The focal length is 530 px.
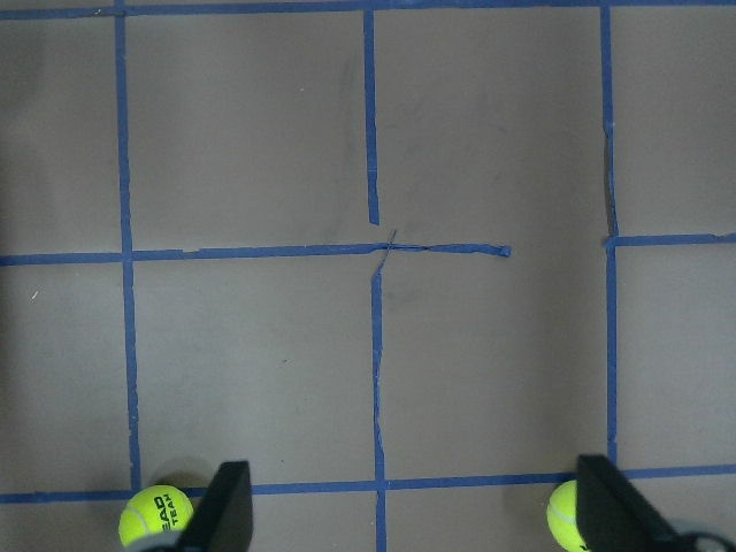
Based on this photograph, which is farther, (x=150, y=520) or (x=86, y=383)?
(x=86, y=383)

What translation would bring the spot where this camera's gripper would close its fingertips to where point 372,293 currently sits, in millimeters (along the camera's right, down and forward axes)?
(-9, -42, 372)

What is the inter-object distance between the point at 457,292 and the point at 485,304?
0.103ft

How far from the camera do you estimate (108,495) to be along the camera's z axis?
1.739ft

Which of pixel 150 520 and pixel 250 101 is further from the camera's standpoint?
pixel 250 101

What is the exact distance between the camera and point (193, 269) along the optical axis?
1.727 ft

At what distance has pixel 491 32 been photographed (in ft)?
1.73

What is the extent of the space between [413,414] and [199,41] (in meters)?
0.42

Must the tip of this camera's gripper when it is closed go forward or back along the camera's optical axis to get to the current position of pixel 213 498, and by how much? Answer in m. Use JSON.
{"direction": "back", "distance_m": 0.037}

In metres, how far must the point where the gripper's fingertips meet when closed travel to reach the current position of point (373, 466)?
0.40

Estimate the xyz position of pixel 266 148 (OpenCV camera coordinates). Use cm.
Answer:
(-10.1, -12.7, 52.5)

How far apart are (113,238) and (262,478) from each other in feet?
0.92

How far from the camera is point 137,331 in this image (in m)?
0.53

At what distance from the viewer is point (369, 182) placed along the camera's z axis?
52.9 centimetres

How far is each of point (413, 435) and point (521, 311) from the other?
16.6 cm

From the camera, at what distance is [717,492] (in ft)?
1.80

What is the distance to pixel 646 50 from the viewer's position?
1.748ft

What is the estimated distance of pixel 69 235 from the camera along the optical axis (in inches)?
20.53

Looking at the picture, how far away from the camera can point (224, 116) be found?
0.52 m

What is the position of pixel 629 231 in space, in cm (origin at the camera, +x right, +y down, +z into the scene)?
(26.3, -4.6, 53.8)

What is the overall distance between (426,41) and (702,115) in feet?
0.95

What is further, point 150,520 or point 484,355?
point 484,355

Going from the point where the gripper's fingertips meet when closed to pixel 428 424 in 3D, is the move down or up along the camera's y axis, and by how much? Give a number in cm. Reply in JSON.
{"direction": "down", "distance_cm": 9.1}

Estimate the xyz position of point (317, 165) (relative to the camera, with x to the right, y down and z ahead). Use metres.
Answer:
(-0.051, -0.111, 0.527)

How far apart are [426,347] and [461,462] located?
0.12 metres
